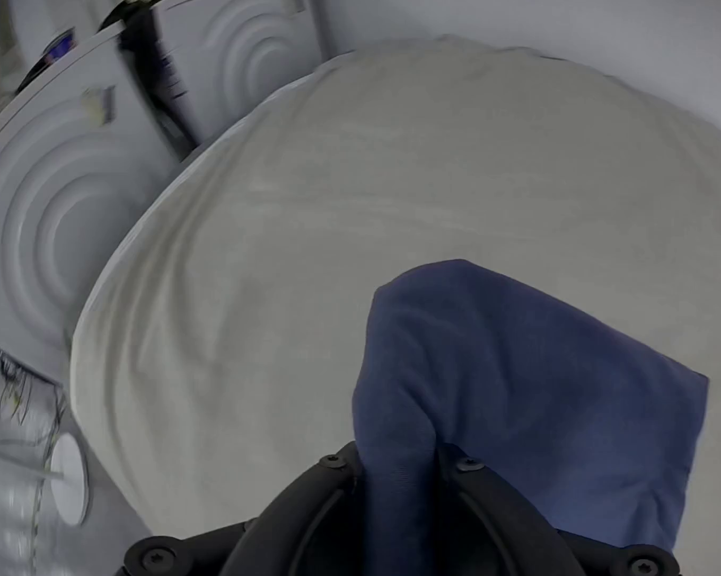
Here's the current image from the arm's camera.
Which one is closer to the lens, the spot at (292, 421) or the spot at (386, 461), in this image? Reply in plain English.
The spot at (386, 461).
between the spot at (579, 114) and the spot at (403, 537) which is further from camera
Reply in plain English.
The farther one is the spot at (579, 114).
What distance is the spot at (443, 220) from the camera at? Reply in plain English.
10.2 inches or so.
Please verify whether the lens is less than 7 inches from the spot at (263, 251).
No.
